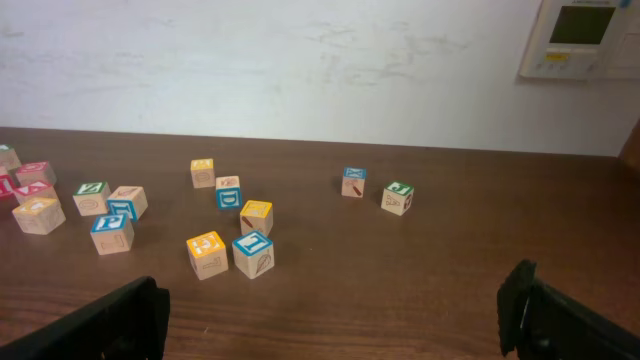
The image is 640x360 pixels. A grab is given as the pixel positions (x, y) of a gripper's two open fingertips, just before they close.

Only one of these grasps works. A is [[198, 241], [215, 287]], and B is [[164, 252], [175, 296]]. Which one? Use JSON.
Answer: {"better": "A", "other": "misses"}

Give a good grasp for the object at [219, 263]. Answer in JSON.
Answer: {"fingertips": [[169, 261], [240, 246]]}

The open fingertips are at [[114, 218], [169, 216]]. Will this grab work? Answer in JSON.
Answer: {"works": false, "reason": "misses"}

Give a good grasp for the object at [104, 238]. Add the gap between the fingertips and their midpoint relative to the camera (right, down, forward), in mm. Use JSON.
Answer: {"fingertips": [[88, 242], [141, 237]], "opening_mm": 54, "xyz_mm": [-225, 68, 358]}

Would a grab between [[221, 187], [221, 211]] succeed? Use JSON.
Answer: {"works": true}

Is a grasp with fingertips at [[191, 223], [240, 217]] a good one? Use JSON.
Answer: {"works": false, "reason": "misses"}

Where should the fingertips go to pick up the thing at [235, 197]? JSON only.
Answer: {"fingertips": [[209, 200], [248, 196]]}

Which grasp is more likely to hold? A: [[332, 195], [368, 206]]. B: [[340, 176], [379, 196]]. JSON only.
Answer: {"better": "B", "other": "misses"}

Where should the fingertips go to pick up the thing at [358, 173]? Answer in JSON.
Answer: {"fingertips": [[338, 182], [370, 193]]}

